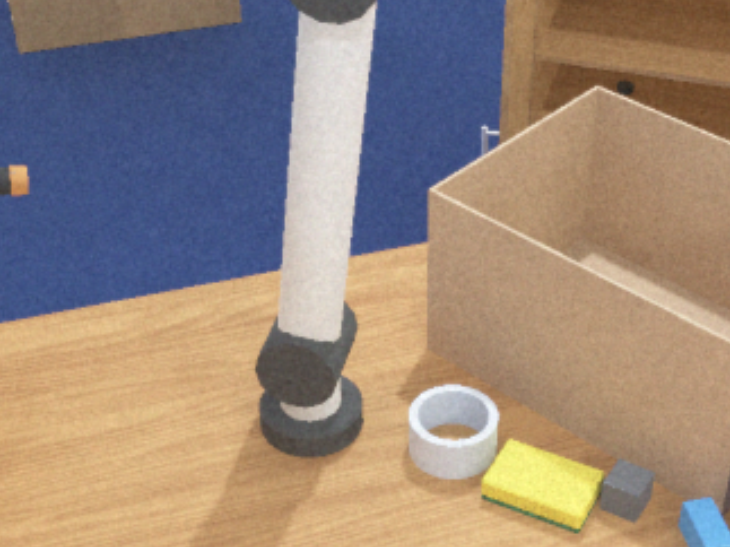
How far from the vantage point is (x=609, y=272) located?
1.707m

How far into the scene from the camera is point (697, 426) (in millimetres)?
1341

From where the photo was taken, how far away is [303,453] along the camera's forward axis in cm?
145.5

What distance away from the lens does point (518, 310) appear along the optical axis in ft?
4.772

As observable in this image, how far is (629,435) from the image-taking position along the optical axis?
4.654 feet

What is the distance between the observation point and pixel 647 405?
4.524 ft

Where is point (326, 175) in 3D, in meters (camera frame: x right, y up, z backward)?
(-0.034, 0.089, -1.265)

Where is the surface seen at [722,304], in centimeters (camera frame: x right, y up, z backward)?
(43.0, -3.6, -164.7)

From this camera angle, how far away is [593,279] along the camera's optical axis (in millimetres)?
1352

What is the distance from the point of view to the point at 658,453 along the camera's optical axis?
1399 mm

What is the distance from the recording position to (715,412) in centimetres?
131.5
